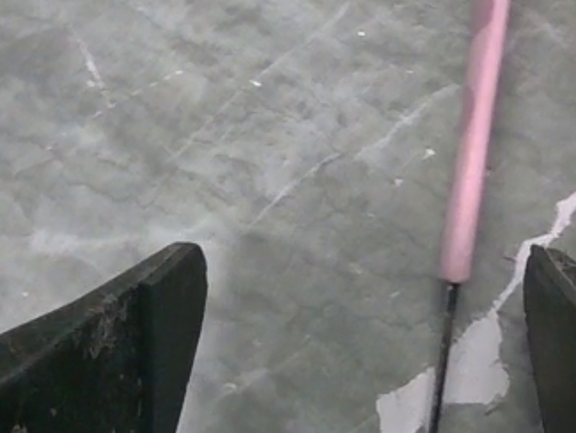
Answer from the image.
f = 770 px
How far from the camera would you say point (463, 59) is? Tell me briefly. -> About 168 mm from the camera.
Which of point (7, 370) and point (401, 329) is at the greater distance from the camera? Tell me briefly. -> Point (401, 329) is the more distant one.
Depth to point (482, 421), please. Tell me briefly. -> Roughly 161 mm from the viewpoint.
Point (171, 43) — depth? Tell me briefly. -> The camera is 177 mm from point (171, 43).
camera to point (266, 73) distance pls
Tell me briefly. -> 174 mm from the camera.
So how far away from us is point (13, 212) in this picture? Tell me briefly. -> Estimated at 178 mm.
Measure the straight-line distance from point (463, 59) to point (7, 370). Tell me briefly. -> About 116 mm apart.
